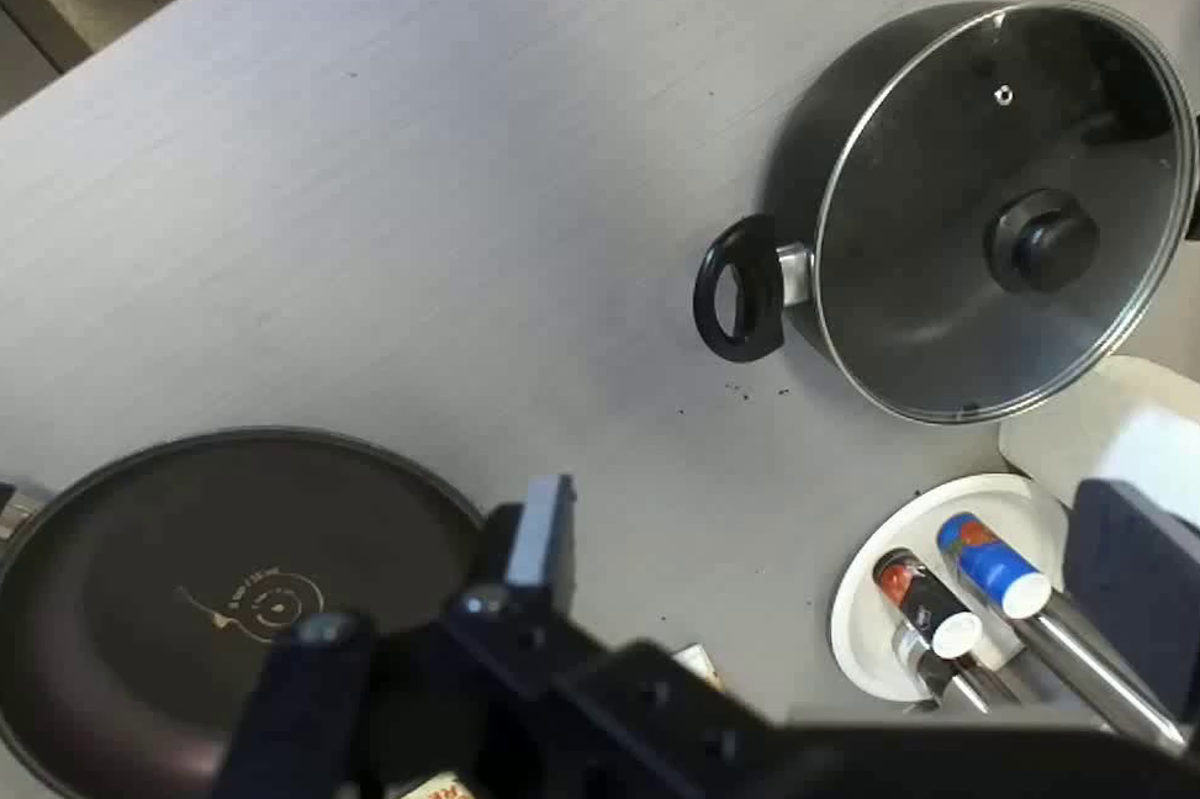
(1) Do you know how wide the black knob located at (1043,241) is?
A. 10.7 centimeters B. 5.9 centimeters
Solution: B.
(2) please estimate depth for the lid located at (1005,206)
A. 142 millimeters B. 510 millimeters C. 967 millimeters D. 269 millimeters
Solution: B.
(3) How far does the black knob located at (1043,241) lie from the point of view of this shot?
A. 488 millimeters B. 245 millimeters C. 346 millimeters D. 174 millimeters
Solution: A.
